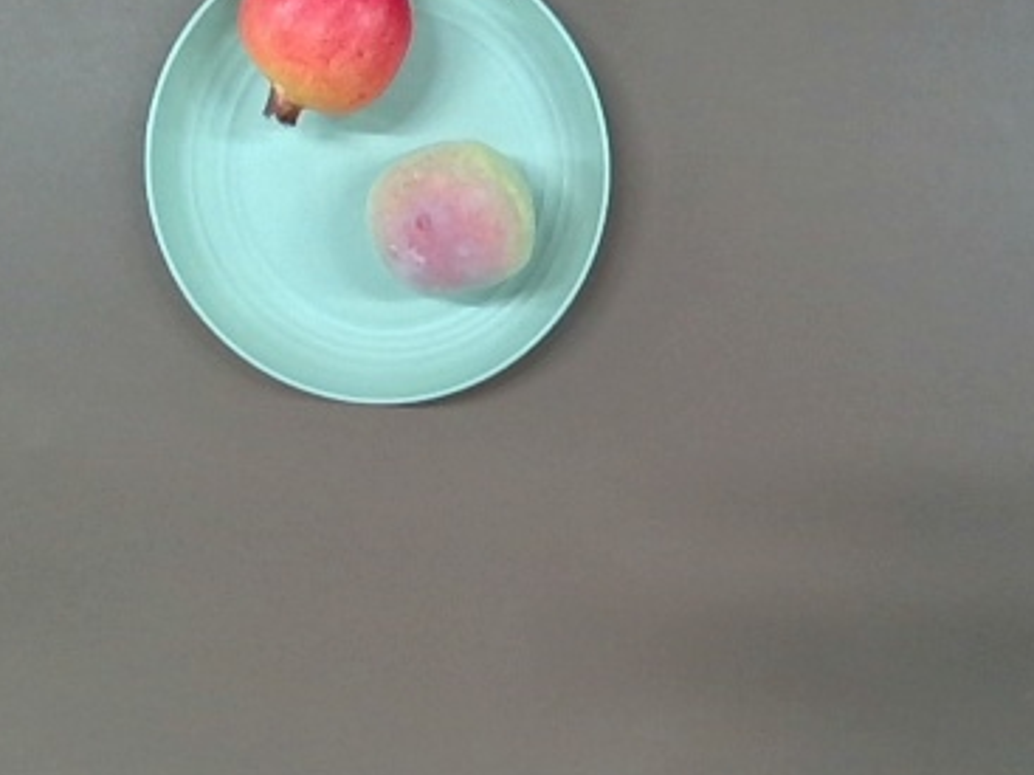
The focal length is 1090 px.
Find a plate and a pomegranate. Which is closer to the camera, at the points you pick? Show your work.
Plate: pixel (260, 201), depth ≈ 55.2 cm
Pomegranate: pixel (322, 12), depth ≈ 46.9 cm
Comparison: 46.9 < 55.2
Closer: pomegranate
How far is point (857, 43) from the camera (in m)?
0.533
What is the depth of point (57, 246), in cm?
56.6
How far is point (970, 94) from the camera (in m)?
0.535
